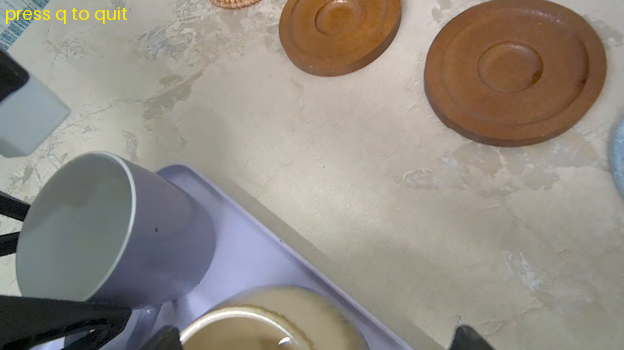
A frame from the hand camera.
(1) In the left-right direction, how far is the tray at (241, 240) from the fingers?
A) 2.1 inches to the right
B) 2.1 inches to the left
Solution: B)
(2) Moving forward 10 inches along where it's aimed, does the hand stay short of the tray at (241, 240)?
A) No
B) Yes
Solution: A)
